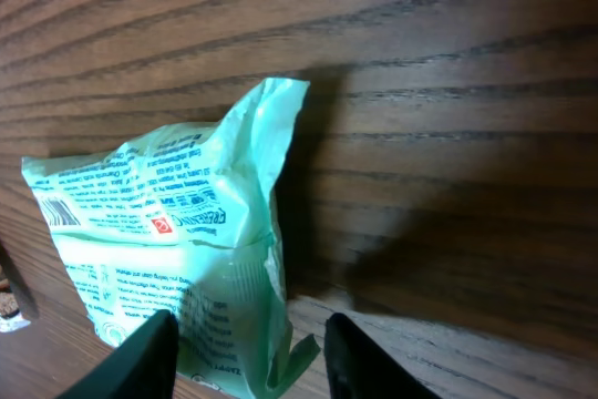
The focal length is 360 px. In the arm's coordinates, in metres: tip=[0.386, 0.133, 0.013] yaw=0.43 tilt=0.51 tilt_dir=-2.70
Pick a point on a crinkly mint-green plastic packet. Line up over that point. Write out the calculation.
Crinkly mint-green plastic packet: pixel (158, 206)
Going straight down, the gripper lands at: (253, 329)
Offset right in the image ≈ -0.028 m
Offset up in the image ≈ 0.029 m
Image right, in the arm's axes = (cos(yaw), sin(yaw)) = (cos(0.43), sin(0.43)) = (0.909, 0.417)
Image up, in the arm's axes = (-sin(yaw), cos(yaw)) = (-0.417, 0.909)
Move = offset right × image right + offset up × image up = -0.028 × (0.909, 0.417) + 0.029 × (-0.417, 0.909) = (-0.038, 0.015) m
New position = tip + move = (0.386, 0.133) + (-0.038, 0.015) = (0.348, 0.148) m
Length of the move = √((-0.038)² + 0.015²) = 0.041 m
Lined up already (within 0.02 m)? 0.041 ≥ 0.02, so no
